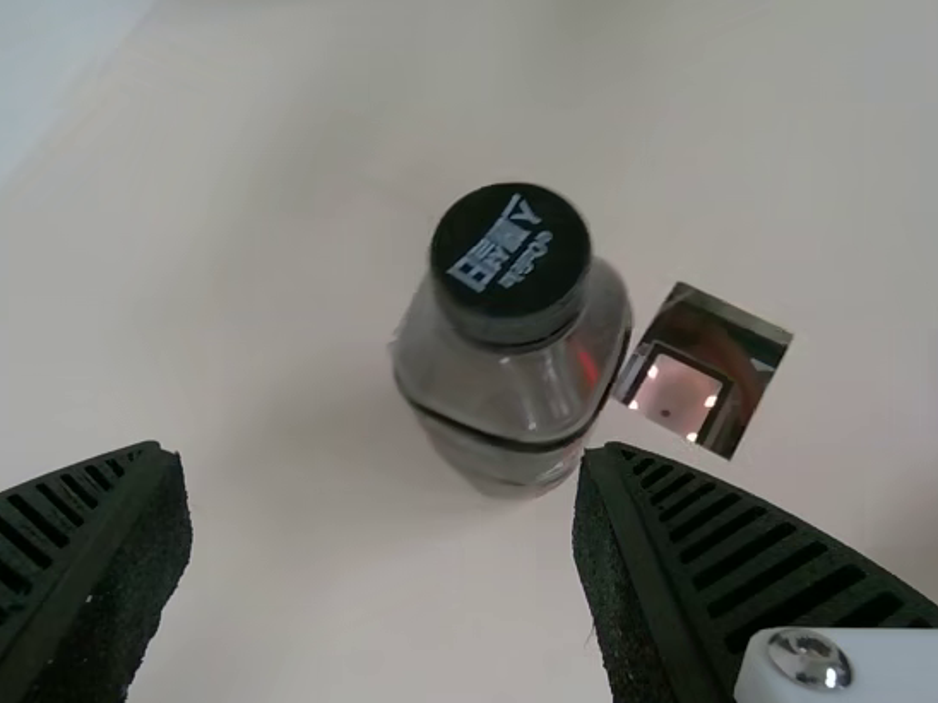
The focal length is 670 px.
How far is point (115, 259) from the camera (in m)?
0.369
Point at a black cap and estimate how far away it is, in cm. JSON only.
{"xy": [512, 252], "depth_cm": 15.4}
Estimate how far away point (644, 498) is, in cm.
10.2
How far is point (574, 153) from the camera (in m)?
0.353
